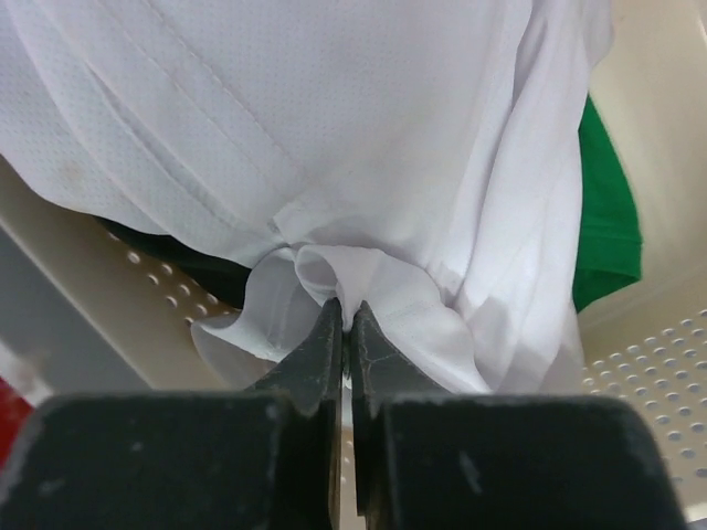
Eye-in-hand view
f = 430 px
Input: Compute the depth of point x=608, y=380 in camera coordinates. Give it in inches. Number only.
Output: 9.6
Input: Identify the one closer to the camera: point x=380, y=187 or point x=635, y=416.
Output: point x=635, y=416
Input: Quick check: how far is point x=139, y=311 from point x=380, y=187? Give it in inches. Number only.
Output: 3.6
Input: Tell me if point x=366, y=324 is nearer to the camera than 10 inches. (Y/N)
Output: Y
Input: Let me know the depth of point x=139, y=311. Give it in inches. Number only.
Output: 5.7
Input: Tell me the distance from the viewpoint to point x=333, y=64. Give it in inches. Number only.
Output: 4.5
